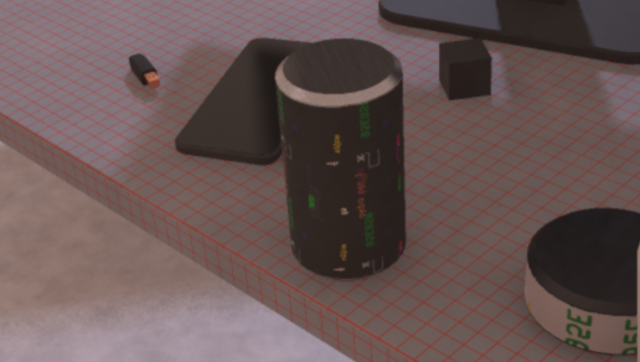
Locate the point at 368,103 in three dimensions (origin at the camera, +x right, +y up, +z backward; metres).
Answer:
(0.024, 0.039, -0.573)

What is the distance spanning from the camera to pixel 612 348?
57.6 centimetres

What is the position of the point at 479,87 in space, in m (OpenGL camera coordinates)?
(0.108, 0.064, -0.787)

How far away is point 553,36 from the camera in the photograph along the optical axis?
0.833 metres

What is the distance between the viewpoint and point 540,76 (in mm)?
809

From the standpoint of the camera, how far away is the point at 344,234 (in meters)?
0.618

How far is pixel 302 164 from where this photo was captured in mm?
600

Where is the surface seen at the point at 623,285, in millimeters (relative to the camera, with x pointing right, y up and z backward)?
(149, -52, -574)

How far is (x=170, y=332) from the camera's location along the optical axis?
173.9cm

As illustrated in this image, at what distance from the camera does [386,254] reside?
0.635 m

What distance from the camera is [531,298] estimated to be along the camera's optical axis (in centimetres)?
60.0

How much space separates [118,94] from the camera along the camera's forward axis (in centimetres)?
82.4
